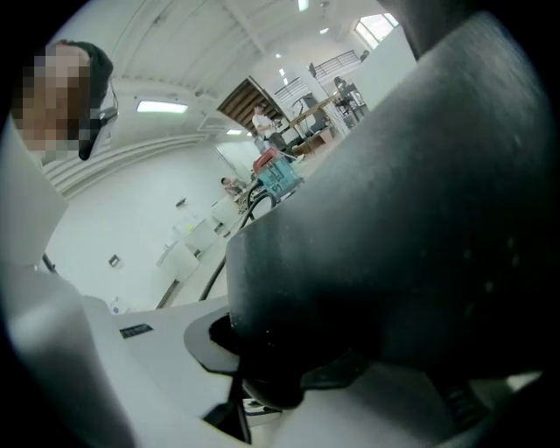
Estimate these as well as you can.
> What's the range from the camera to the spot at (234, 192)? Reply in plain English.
Seen from the camera, the spot at (234, 192) lies at a depth of 4.007 m.
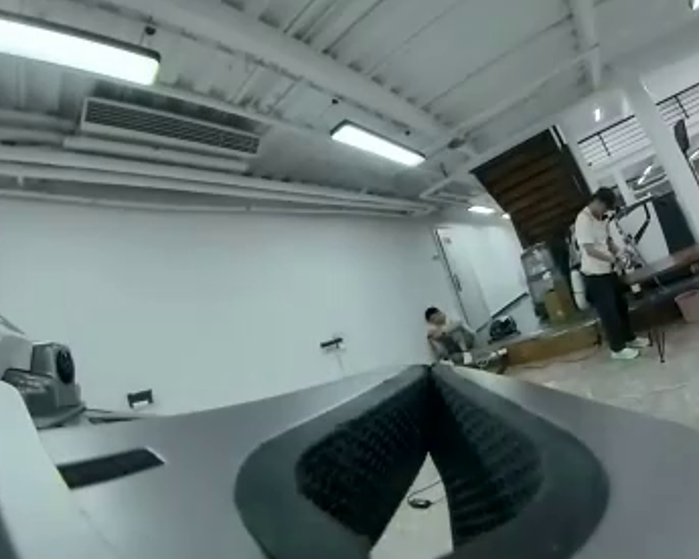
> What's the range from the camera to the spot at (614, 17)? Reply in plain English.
Seen from the camera, the spot at (614, 17) lies at a depth of 1.337 m.
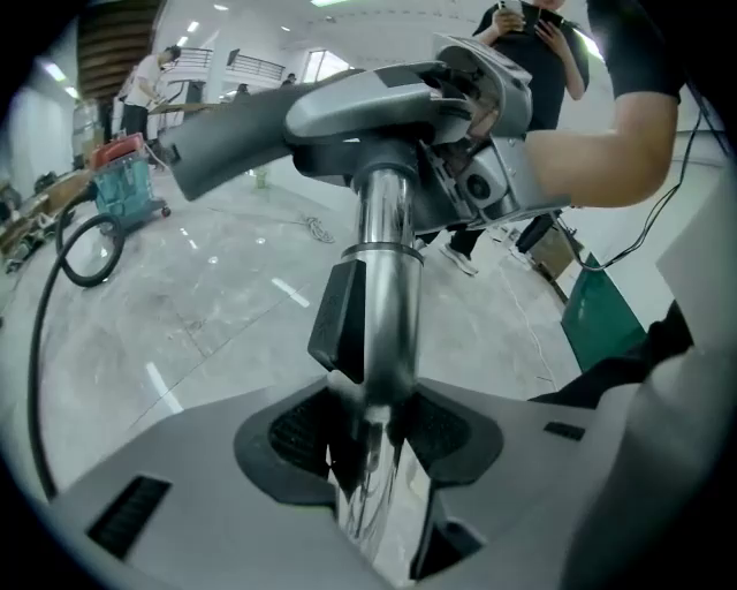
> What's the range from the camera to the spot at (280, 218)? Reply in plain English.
Seen from the camera, the spot at (280, 218) lies at a depth of 0.778 m.
